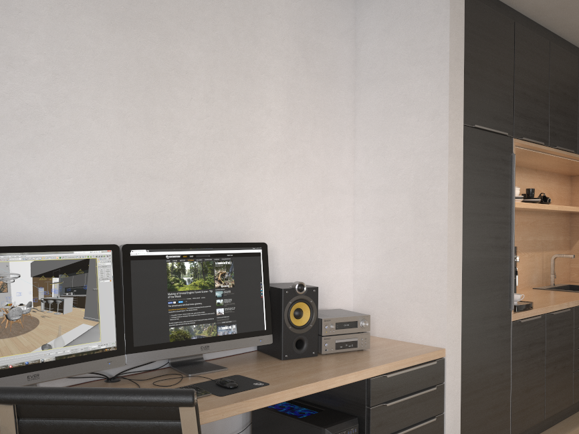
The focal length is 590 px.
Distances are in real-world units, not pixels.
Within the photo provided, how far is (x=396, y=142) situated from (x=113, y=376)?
1.88 meters

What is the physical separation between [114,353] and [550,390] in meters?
3.04

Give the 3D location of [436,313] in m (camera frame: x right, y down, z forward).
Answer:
(0.75, 0.49, 3.04)

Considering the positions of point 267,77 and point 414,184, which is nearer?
point 267,77

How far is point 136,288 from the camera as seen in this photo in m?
2.28

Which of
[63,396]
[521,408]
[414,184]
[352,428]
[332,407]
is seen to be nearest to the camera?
[63,396]

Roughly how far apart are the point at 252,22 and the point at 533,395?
9.30 ft

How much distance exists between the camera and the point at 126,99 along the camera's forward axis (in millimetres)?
2393

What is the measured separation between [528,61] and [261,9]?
70.4 inches

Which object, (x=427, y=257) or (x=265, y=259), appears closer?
(x=265, y=259)

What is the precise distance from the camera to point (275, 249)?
2983mm

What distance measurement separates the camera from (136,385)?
222 cm

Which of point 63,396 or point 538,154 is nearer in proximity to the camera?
point 63,396

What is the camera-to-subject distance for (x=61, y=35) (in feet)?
7.23

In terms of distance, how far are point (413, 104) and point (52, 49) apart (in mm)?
1823

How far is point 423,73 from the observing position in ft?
10.3

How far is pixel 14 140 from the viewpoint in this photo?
6.81ft

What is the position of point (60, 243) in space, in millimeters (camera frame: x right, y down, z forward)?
(-855, 97, 2191)

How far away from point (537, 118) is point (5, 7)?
3.11 m

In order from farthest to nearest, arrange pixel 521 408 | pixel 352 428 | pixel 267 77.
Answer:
pixel 521 408 > pixel 267 77 > pixel 352 428

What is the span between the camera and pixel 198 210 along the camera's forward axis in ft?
8.68

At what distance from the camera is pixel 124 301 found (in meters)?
2.25

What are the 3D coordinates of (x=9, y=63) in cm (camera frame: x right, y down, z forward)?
(-98, -54, 207)
